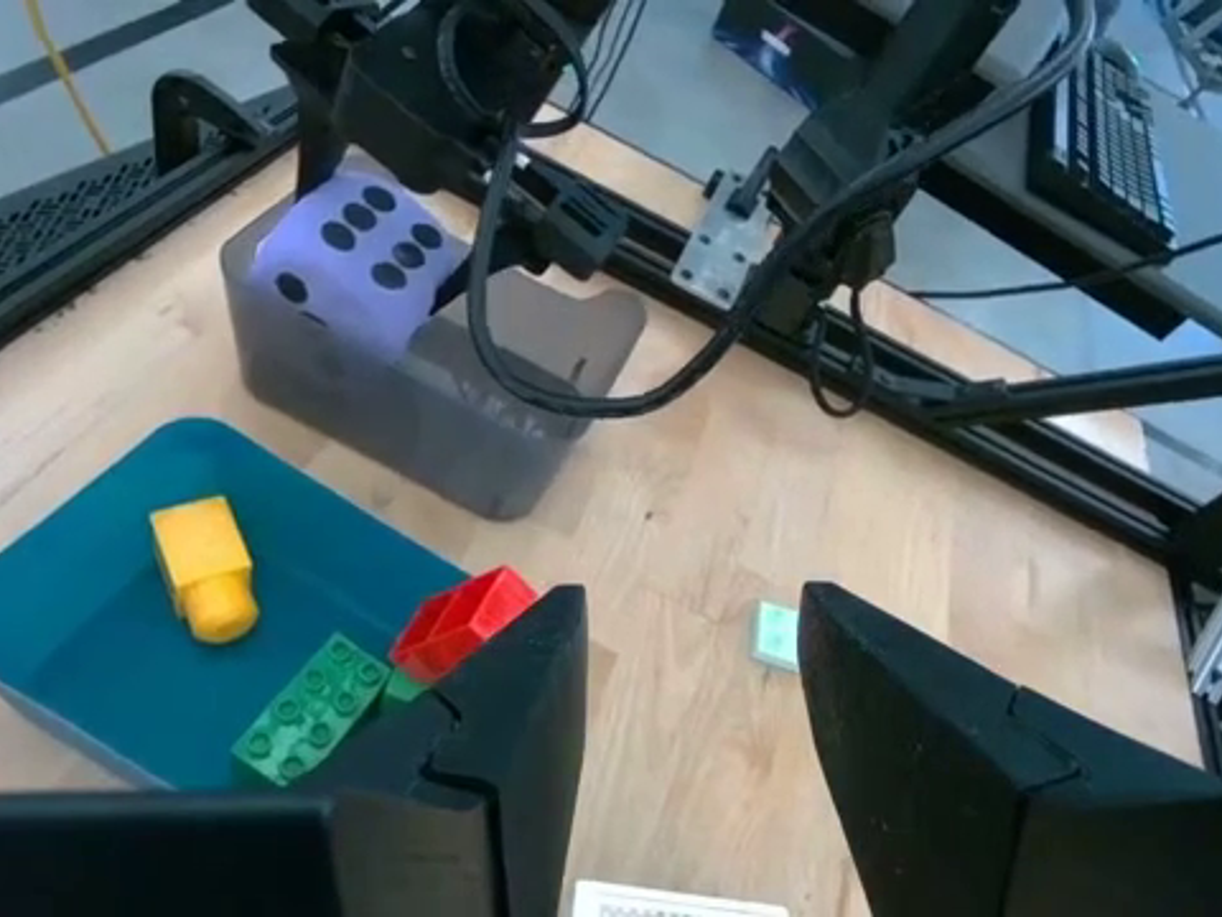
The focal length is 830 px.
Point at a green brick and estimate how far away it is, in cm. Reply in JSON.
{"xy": [314, 709], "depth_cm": 33.5}
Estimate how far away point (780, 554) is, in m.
0.50
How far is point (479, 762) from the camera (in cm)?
6.1
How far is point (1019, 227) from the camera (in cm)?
80.4
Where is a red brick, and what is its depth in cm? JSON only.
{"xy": [467, 620], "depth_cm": 30.6}
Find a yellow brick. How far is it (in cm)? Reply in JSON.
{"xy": [204, 566], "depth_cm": 34.2}
